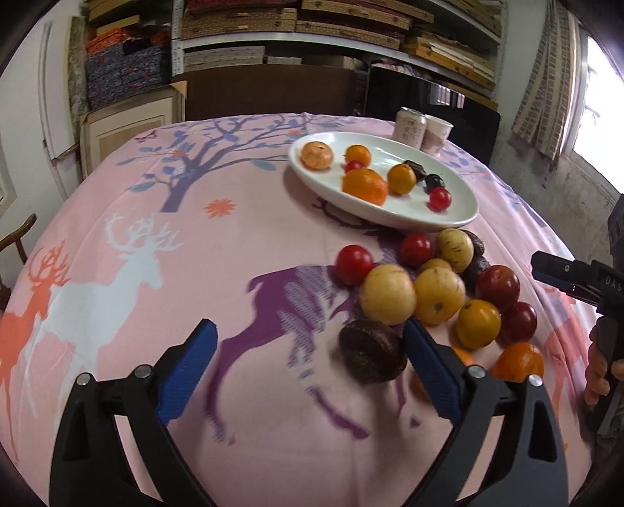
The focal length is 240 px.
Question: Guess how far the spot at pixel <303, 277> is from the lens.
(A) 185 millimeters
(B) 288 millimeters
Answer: (A) 185 millimeters

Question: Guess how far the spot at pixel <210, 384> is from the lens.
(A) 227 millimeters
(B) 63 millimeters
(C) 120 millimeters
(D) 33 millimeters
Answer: (C) 120 millimeters

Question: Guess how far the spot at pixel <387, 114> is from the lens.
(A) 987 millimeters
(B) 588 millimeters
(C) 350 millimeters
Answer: (A) 987 millimeters

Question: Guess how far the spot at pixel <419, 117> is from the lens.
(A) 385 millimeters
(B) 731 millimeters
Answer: (A) 385 millimeters

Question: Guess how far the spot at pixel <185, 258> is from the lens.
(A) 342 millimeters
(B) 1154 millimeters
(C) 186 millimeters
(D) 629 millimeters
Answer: (C) 186 millimeters

